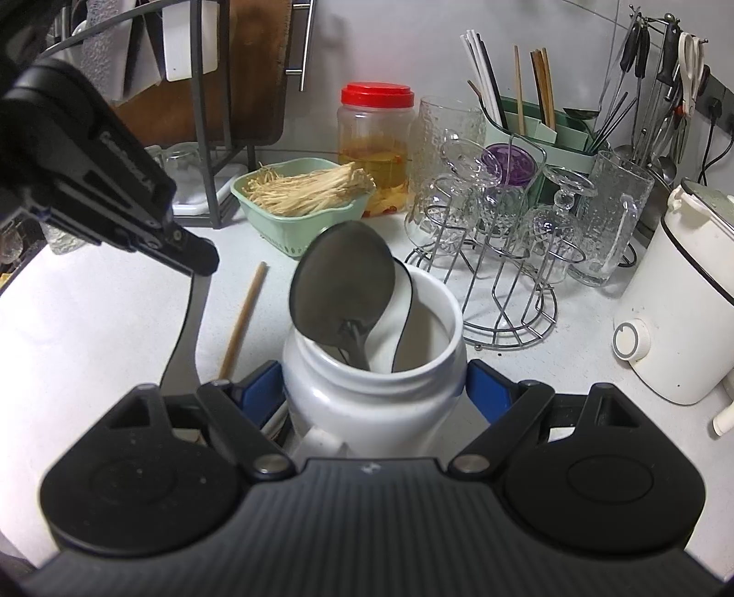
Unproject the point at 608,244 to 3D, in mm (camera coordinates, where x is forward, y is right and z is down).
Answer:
(297, 251, -41)

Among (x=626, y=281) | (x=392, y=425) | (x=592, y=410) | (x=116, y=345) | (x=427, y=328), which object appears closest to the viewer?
(x=592, y=410)

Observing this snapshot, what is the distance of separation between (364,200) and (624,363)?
1.071ft

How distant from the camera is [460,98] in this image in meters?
0.421

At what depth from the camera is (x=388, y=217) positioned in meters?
0.441

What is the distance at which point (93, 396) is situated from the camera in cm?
20.3

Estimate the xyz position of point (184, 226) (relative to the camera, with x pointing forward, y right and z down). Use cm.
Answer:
(39.7, -24.6, -7.5)

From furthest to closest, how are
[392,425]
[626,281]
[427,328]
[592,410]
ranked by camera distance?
[626,281], [427,328], [392,425], [592,410]

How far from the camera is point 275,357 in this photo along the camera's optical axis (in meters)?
0.261

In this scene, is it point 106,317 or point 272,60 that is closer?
point 106,317

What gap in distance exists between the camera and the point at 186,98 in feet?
1.217

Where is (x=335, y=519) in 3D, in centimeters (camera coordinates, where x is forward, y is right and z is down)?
(4.1, -0.5, 3.4)

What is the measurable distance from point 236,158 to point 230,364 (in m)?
0.383

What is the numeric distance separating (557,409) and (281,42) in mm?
464

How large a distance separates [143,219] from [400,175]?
1.169 feet

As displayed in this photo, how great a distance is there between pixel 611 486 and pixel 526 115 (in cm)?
47.5

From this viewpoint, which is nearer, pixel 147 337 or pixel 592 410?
pixel 592 410

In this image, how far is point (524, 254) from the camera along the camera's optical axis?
33.4 cm

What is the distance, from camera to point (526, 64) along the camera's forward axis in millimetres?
374

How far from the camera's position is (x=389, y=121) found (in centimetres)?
37.2

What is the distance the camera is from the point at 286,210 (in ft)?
1.148

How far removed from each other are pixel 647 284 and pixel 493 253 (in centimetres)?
17.3

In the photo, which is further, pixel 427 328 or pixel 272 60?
pixel 272 60
